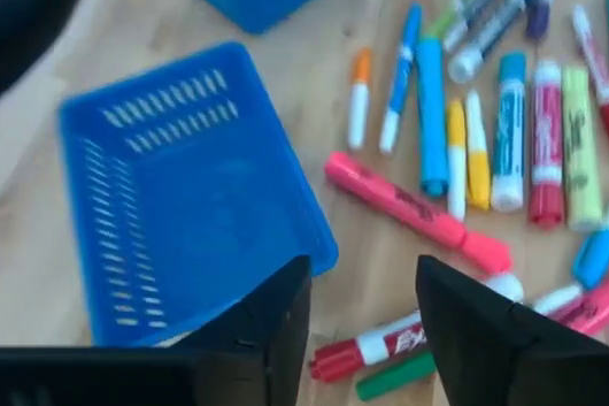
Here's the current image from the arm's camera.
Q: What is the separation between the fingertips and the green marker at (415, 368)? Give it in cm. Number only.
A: 10.8
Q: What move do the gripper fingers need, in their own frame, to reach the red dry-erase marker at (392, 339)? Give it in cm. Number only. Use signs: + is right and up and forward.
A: (2.1, -7.4, 6.2)
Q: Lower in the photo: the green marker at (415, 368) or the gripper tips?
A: the green marker at (415, 368)
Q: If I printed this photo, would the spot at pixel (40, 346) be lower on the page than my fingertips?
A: yes
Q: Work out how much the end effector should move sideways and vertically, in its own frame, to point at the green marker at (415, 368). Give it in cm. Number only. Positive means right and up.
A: (3.3, -8.7)
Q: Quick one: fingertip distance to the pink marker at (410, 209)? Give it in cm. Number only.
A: 12.0
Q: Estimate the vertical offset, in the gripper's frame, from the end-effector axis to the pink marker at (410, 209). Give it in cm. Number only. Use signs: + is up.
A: -2.1
